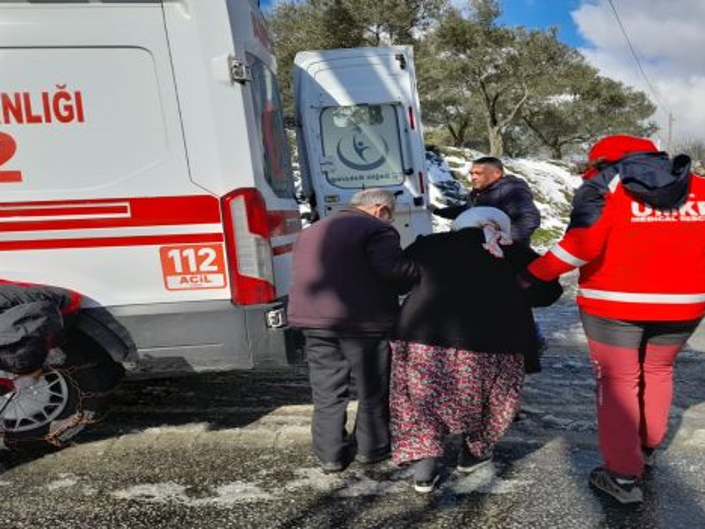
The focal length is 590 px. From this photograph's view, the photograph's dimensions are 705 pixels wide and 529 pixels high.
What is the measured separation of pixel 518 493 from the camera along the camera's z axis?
2.71 meters

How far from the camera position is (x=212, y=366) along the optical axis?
311 centimetres

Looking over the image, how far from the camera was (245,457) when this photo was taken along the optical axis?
10.5 feet

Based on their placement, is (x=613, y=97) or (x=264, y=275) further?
(x=613, y=97)

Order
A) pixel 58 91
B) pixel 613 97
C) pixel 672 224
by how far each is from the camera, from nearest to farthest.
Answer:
pixel 672 224 < pixel 58 91 < pixel 613 97

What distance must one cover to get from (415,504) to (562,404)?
148cm

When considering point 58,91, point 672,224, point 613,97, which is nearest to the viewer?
point 672,224

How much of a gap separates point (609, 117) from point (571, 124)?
2062 millimetres

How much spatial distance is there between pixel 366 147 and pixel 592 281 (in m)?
4.30

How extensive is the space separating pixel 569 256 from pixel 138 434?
8.67ft

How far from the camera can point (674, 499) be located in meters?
2.59

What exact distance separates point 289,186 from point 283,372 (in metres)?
1.52

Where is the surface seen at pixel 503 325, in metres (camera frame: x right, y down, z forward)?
(0.68, 0.28, 2.62)

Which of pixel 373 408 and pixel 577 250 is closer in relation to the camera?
pixel 577 250

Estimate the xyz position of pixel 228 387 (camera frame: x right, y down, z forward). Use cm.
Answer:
(-87, 87, 420)

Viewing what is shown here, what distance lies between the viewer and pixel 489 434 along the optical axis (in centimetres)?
282

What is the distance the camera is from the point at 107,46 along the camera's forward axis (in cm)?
289

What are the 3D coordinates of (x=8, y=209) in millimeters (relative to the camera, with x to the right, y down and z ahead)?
(-1652, -265, 2915)

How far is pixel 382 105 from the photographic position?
6.43 meters

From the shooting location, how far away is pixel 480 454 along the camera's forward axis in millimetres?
2860

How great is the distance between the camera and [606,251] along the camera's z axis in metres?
2.44

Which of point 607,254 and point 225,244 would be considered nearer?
point 607,254

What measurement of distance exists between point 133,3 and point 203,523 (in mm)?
2442
